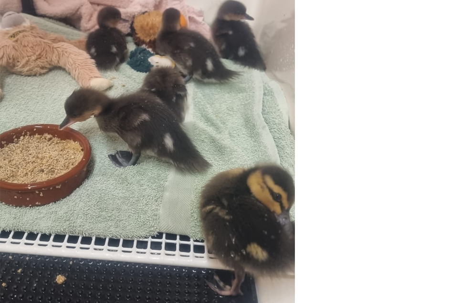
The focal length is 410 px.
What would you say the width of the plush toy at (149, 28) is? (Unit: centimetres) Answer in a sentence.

To grasp the plush toy at (149, 28), the gripper must open about 8.4 cm.

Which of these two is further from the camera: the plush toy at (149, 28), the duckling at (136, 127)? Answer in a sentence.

Comparing the plush toy at (149, 28) with the duckling at (136, 127), the object at greater depth is the plush toy.

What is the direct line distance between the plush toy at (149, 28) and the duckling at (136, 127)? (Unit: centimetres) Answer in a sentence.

The direct distance between the plush toy at (149, 28) and the duckling at (136, 127) works out to 26.4 cm.

